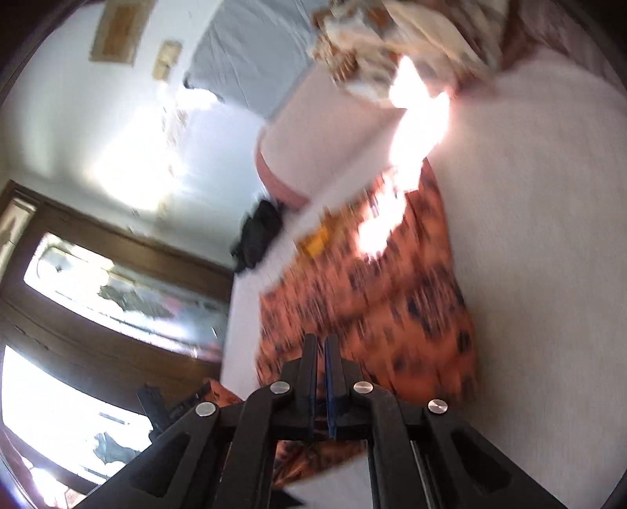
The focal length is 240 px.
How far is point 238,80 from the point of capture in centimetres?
51.0

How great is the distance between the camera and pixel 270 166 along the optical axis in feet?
2.08

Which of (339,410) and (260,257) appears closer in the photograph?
(339,410)

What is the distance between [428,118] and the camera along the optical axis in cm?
30.9

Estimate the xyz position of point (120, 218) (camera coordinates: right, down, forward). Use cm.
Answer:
(-122.0, -34.0, 109.2)

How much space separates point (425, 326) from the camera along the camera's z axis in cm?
20.3

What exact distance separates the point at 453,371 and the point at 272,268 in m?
0.58

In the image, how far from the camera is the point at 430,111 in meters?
0.31

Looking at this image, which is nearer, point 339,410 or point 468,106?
point 339,410

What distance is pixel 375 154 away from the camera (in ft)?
1.40

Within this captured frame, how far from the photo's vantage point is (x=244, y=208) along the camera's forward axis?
1.14m

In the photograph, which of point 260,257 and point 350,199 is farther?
point 260,257

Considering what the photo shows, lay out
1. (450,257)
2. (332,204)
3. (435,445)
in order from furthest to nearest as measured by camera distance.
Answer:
1. (332,204)
2. (450,257)
3. (435,445)

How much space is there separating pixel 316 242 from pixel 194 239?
1.16m

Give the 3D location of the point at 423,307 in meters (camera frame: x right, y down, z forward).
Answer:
(0.101, 0.032, 0.213)

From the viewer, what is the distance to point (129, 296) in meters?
1.02

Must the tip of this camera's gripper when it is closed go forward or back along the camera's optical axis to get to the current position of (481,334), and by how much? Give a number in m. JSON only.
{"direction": "forward", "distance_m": 0.035}

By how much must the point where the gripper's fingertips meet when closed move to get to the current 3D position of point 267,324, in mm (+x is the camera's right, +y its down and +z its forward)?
(-115, 80, 402)

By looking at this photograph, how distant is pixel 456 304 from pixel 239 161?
3.227 feet

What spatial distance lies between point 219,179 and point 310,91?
2.250ft

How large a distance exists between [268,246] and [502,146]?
69.6 centimetres

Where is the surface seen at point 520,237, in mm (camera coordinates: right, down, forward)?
(176, -31, 152)

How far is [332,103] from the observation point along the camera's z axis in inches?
17.48

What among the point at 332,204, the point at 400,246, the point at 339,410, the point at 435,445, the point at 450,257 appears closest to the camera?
the point at 435,445

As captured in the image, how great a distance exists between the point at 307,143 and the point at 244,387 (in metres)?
0.65

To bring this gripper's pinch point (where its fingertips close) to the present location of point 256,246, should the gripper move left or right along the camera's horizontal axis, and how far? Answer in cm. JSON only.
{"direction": "left", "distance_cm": 19.4}

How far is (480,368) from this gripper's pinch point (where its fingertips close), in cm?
14.1
